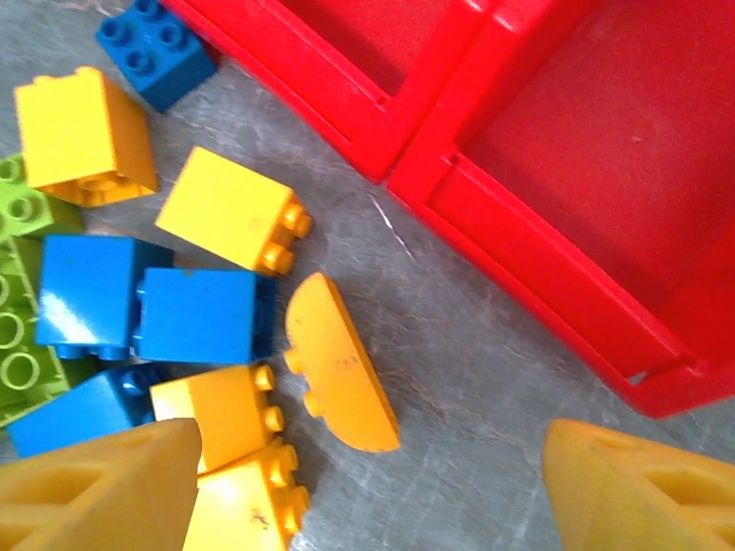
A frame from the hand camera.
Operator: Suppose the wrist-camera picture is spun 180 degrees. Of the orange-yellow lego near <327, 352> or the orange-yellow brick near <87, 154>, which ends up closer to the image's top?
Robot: the orange-yellow lego
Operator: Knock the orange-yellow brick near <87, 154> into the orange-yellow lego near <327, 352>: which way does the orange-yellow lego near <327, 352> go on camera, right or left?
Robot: right
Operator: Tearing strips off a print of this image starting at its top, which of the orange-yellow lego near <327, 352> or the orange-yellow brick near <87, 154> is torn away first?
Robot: the orange-yellow brick
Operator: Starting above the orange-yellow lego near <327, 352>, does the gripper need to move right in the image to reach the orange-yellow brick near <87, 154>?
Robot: no
